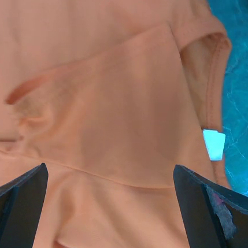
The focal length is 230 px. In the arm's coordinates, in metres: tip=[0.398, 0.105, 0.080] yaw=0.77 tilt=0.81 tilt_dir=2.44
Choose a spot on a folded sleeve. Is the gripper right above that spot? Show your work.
Folded sleeve: pixel (114, 128)
Spot straight below the gripper: (117, 157)
Gap right in the image ≈ -0.003 m
Gap up in the image ≈ 0.027 m
Image right, in the arm's axes = (cos(yaw), sin(yaw)) = (cos(0.77), sin(0.77)) = (0.718, 0.696)
Image up, in the arm's axes = (-sin(yaw), cos(yaw)) = (-0.696, 0.718)
Move = gap right × image right + gap up × image up = -0.003 × (0.718, 0.696) + 0.027 × (-0.696, 0.718) = (-0.021, 0.017) m
New position = tip + move = (0.398, 0.105) + (-0.021, 0.017) = (0.377, 0.122) m
Distance to move = √((-0.021)² + 0.017²) = 0.027 m
Lined up (within 0.02 m)? 0.027 ≥ 0.02, so no
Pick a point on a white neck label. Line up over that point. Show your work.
White neck label: pixel (213, 145)
Spot straight below the gripper: (117, 157)
Gap right in the image ≈ 0.086 m
Gap up in the image ≈ 0.011 m
Image right, in the arm's axes = (cos(yaw), sin(yaw)) = (cos(0.77), sin(0.77)) = (0.718, 0.696)
Image up, in the arm's axes = (-sin(yaw), cos(yaw)) = (-0.696, 0.718)
Move = gap right × image right + gap up × image up = 0.086 × (0.718, 0.696) + 0.011 × (-0.696, 0.718) = (0.054, 0.068) m
New position = tip + move = (0.398, 0.105) + (0.054, 0.068) = (0.452, 0.173) m
Distance to move = √(0.054² + 0.068²) = 0.087 m
Lined up before the move (within 0.02 m)? 0.087 ≥ 0.02, so no
